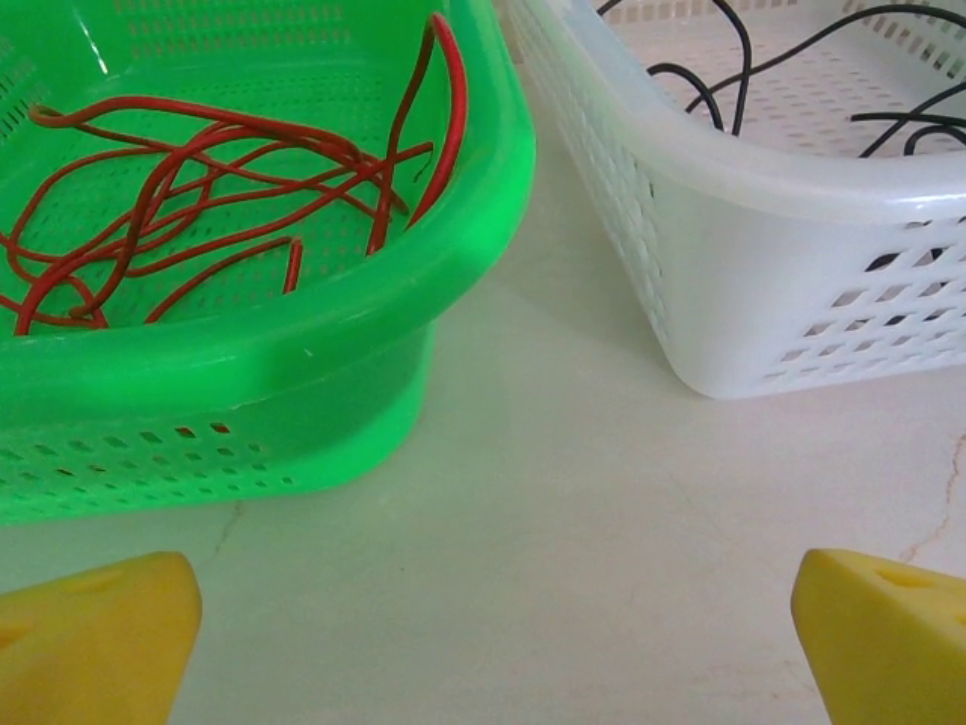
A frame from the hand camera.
<question>does the white basket at <790, 263> fall within 4 cm of gripper tips
True or false?</question>
<answer>False.</answer>
<question>By how much should the gripper move forward to bring its tips level with the green plastic basket at <260, 391>?</question>
<answer>0.9 cm.</answer>
<question>is the green plastic basket at <260, 391> more right than the gripper fingers
True or false?</question>
<answer>False.</answer>
